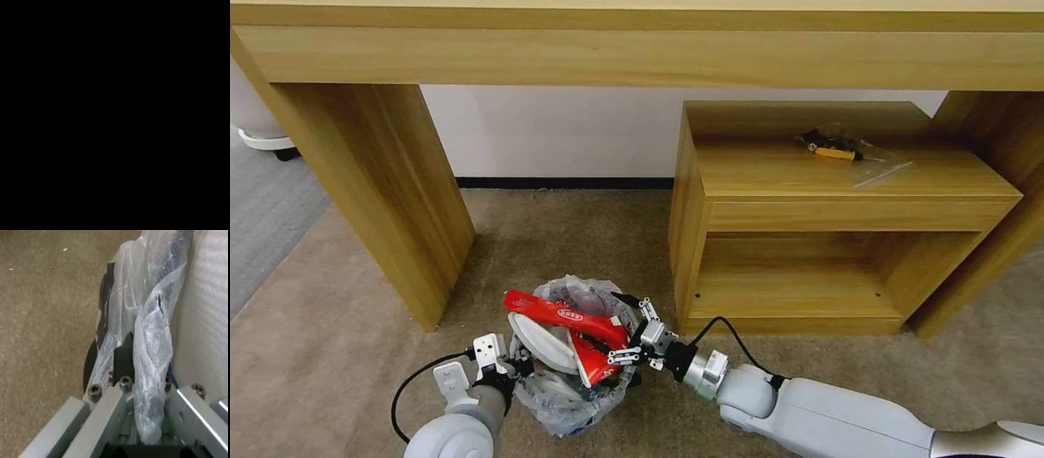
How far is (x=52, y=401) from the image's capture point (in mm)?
293

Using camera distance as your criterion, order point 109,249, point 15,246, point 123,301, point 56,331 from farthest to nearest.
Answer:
1. point 109,249
2. point 15,246
3. point 56,331
4. point 123,301

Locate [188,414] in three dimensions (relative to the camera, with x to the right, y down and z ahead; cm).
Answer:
(3.9, 2.8, 7.8)

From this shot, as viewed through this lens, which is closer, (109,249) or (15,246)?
(15,246)

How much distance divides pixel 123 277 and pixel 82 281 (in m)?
0.278

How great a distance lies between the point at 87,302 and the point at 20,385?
0.200m

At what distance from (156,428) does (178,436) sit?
0.046 feet

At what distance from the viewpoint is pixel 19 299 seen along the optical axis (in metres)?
0.346

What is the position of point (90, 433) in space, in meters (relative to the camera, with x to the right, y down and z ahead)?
(-0.010, 0.029, 0.066)

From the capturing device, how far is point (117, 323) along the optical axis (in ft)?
0.509

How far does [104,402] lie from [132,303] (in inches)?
3.19

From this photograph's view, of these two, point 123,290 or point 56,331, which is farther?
point 56,331

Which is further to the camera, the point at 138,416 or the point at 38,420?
the point at 38,420

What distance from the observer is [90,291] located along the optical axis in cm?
40.4

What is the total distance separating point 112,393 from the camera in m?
0.088

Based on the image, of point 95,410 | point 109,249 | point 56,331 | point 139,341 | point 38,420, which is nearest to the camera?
point 95,410

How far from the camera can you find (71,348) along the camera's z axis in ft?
1.110

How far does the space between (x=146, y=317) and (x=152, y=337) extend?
12mm

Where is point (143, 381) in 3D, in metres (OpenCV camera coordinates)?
(0.018, 0.017, 0.094)

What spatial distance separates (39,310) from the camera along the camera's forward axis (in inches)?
13.72

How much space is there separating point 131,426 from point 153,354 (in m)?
0.037

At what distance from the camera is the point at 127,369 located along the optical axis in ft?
0.382

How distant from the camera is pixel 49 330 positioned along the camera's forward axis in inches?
13.35
